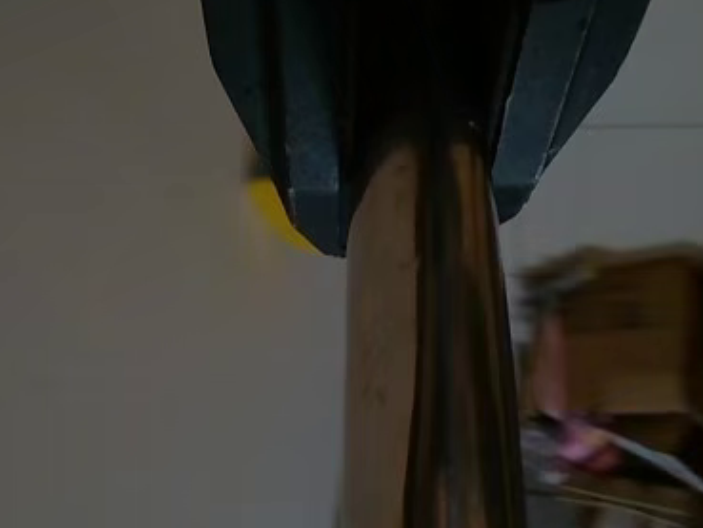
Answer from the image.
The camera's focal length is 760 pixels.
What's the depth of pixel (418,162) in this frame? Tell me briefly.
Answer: I'd say 3 in.
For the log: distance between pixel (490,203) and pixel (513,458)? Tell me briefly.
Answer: 1 in or so.
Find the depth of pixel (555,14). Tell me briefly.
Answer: Depth: 3 in.
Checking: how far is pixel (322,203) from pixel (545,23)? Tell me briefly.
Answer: Straight line: 1 in.
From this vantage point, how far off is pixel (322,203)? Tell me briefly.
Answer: The depth is 3 in.
